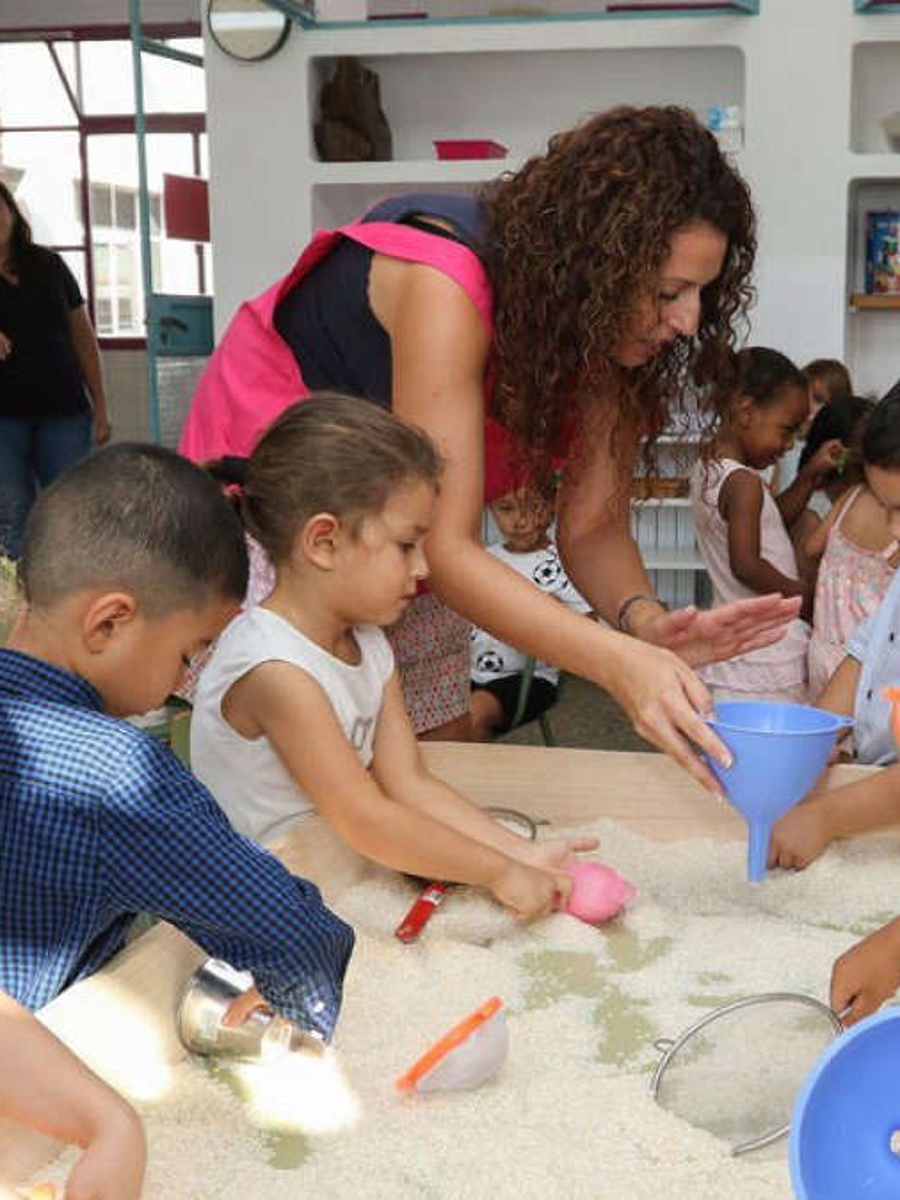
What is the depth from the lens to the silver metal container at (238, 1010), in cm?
103.5
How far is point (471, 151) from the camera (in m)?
4.172
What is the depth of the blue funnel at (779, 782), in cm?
120.9
